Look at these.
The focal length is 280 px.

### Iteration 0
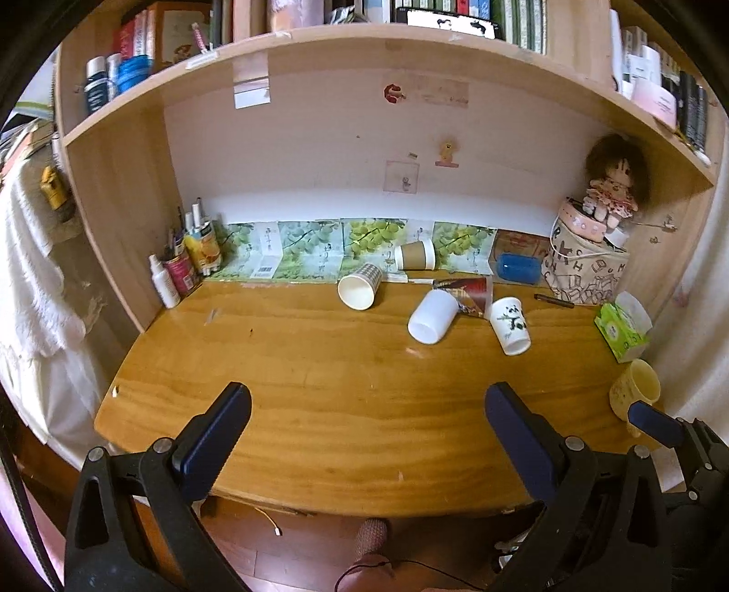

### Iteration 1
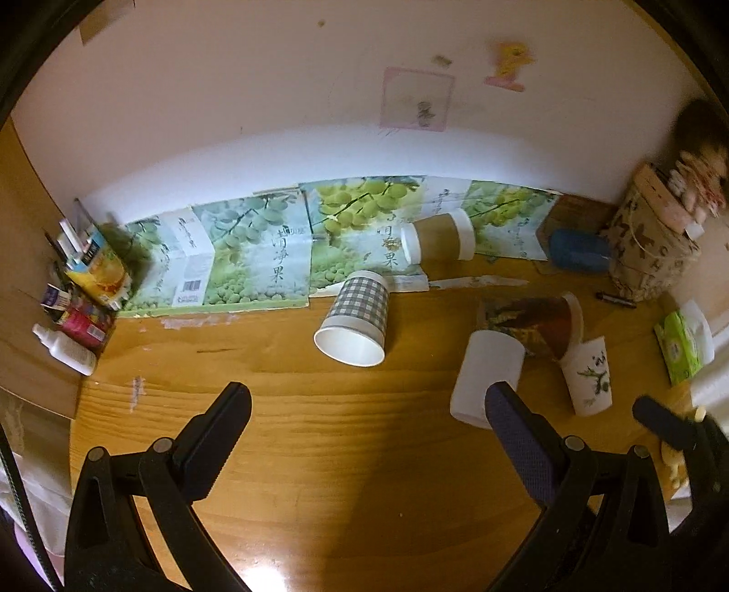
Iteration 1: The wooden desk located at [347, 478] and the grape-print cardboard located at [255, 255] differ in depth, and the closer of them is the wooden desk.
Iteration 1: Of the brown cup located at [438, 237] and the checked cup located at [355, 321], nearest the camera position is the checked cup.
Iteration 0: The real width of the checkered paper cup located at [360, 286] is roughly 70 millimetres.
